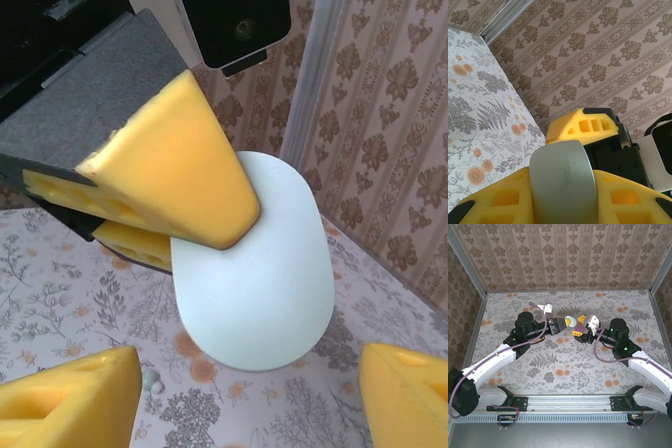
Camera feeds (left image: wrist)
<question>How far off is the case at x=257, y=272 from whoever took this picture?</question>
<answer>Estimated at 8.7 centimetres.</answer>
<question>What depth would a depth sensor at the camera report for the surface at x=197, y=384?</question>
<answer>Maybe 39.8 centimetres.</answer>
<question>Does the camera see the surface at x=219, y=87 from a shorter distance than the surface at x=315, y=294?</question>
<answer>no</answer>
<question>Of the two, the surface at x=299, y=44 and the surface at x=47, y=250, which is closest to the camera?</question>
<answer>I'd say the surface at x=47, y=250.</answer>
<question>If you measured straight from the surface at x=315, y=294 to the case at x=257, y=272 with a ruler, what would you get?</question>
<answer>They're about 1.4 centimetres apart.</answer>
<question>i need the depth for the surface at x=382, y=53</question>
<answer>Looks like 64.6 centimetres.</answer>
<question>Give me the range from the camera to the surface at x=210, y=420.</question>
<answer>36.6 centimetres.</answer>
